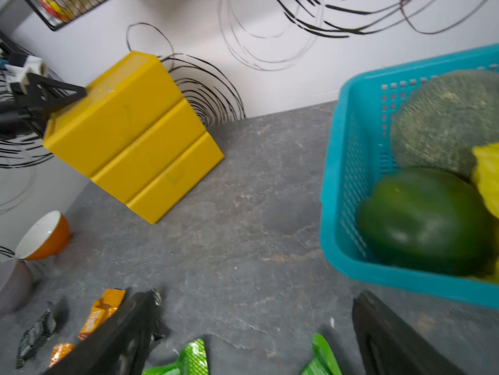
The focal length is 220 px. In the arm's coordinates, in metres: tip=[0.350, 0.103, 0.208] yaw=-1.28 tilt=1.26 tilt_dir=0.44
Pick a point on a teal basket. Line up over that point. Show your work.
Teal basket: at (374, 94)
Where the gripper would land: (331, 361)
Offset right in the picture ≈ 0.133 m
Offset up in the picture ≈ 0.264 m
Picture right, in the arm's axes = (cos(yaw), sin(yaw)) = (cos(-1.28), sin(-1.28)) = (0.287, -0.958)
Picture up, in the arm's axes = (-sin(yaw), cos(yaw)) = (0.958, 0.287)
Move = offset right × picture right + offset up × picture up = 0.133 × (0.287, -0.958) + 0.264 × (0.958, 0.287) = (0.291, -0.052) m
Goal = tip + move = (0.350, 0.103) + (0.291, -0.052) = (0.641, 0.051) m
Length of the move = √(0.291² + (-0.052)²) = 0.296 m
Lined up to begin with (within 0.02 m)? 0.296 ≥ 0.02, so no
